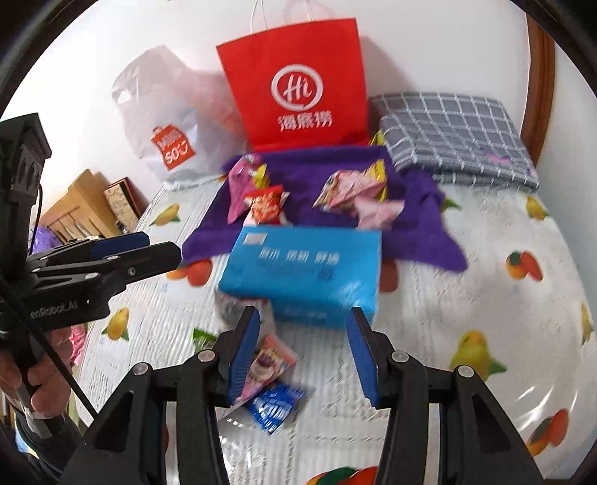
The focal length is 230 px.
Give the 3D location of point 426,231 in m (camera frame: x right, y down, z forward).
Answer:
(0.142, -0.026, 0.239)

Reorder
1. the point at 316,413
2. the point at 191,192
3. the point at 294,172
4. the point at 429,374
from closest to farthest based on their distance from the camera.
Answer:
the point at 429,374 < the point at 316,413 < the point at 294,172 < the point at 191,192

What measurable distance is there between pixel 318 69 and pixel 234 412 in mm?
465

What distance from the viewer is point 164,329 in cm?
25.8

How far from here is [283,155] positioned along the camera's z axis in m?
0.402

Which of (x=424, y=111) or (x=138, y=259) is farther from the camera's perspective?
(x=424, y=111)

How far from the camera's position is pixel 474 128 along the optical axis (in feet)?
1.055

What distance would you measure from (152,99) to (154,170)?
0.187m

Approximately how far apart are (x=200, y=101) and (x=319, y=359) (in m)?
0.449

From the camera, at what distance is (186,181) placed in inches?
17.95

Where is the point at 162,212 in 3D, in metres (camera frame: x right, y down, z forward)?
(-0.305, -0.091, 0.425)

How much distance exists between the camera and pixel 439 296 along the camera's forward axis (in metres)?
0.224

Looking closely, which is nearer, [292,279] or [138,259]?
[138,259]

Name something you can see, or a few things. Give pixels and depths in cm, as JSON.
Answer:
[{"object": "tissue pack", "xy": [306, 269], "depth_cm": 20.8}, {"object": "pink packet", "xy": [269, 365], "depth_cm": 19.2}, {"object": "fruit-print bedsheet", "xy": [485, 299], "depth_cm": 20.5}, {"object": "purple towel", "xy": [410, 231], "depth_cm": 24.5}]

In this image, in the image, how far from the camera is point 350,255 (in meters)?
0.208

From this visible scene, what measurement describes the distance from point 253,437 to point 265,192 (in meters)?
0.298

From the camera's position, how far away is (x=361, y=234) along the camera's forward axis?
0.733 feet

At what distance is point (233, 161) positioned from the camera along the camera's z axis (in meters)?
0.407
